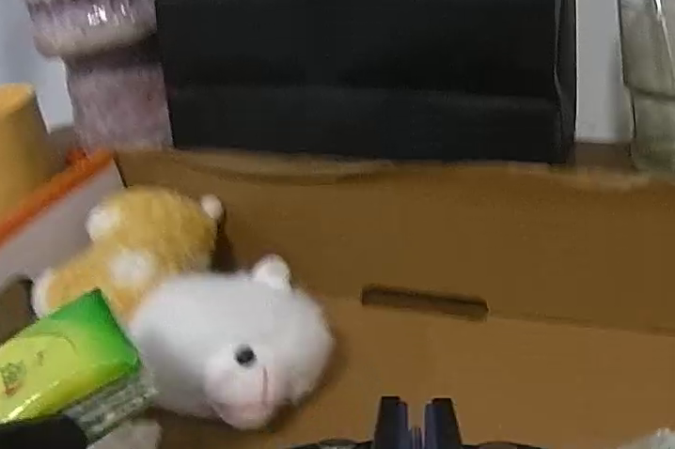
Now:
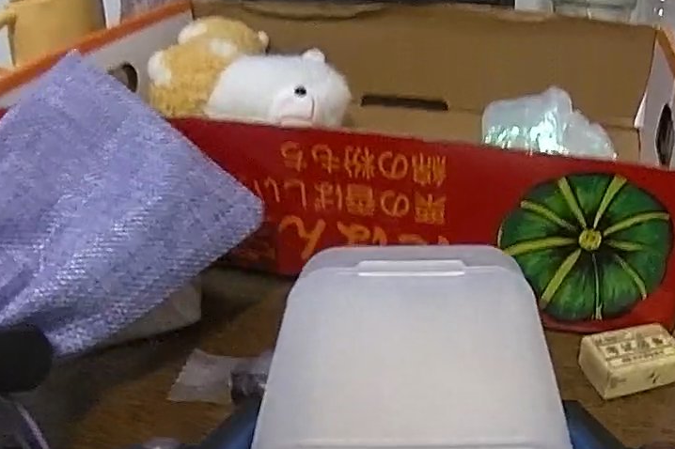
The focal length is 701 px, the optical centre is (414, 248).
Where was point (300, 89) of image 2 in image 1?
[245, 353]
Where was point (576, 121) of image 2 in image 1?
out of view
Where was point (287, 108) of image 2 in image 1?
[227, 389]
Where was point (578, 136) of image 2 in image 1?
out of view
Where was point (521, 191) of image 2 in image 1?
out of view
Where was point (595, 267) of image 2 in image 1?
out of view
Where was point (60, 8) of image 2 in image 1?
out of view
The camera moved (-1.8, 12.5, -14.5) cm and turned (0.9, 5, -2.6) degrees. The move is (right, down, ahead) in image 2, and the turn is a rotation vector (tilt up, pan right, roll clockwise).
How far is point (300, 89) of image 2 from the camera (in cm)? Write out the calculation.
In image 1: (245, 353)
Lens distortion: small
Corrected for the turn = (245, 353) rotated by (-0.9, -5, 2.6) degrees = (173, 358)
Shift in y = 358 − 89 = 269 px
Pixels from centre = 358 − 248 = 110 px
Depth = (focal length × move down − pixels from centre × move ahead) / shift = (701 × 12.5 − 110 × (-14.5)) / 269 = (8762.5 − (-1595)) / 269 = 10357.5 / 269 = 38.5 cm
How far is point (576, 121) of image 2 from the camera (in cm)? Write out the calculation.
In image 1: out of view, so can't triangulate
Depth ≈ 29.3 cm
